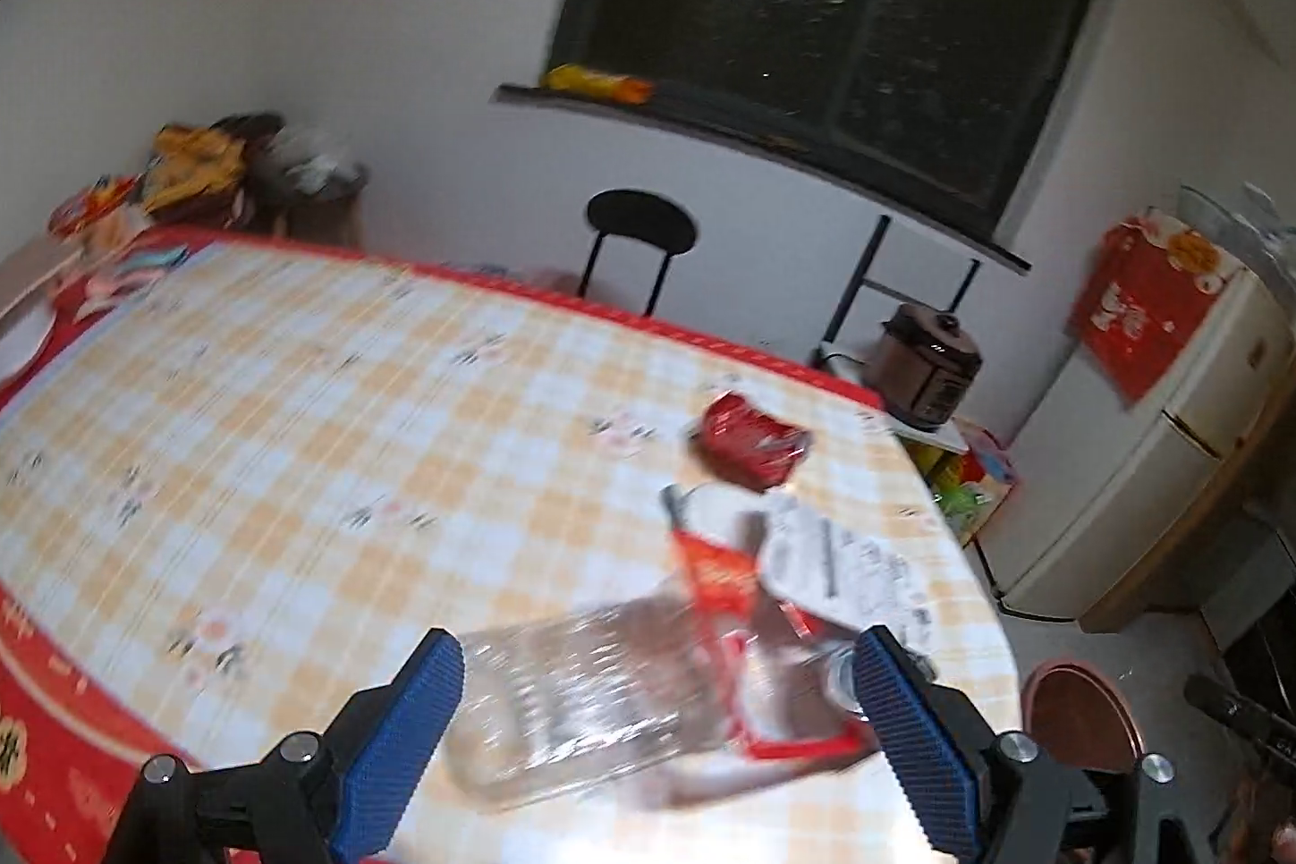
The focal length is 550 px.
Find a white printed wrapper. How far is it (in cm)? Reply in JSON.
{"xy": [848, 565], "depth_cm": 40.5}
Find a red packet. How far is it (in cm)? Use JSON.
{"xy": [720, 577], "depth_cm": 31.9}
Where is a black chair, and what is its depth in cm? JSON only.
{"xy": [642, 225], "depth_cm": 107.3}
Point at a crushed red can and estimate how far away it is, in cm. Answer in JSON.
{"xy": [747, 440], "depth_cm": 50.1}
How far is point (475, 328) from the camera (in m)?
0.582
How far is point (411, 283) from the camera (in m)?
0.625
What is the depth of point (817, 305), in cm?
150.4
